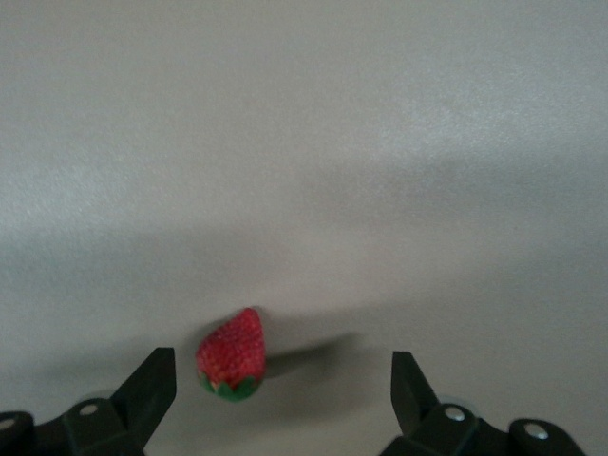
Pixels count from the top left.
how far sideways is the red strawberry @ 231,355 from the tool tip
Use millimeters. 21 millimeters left, approximately.
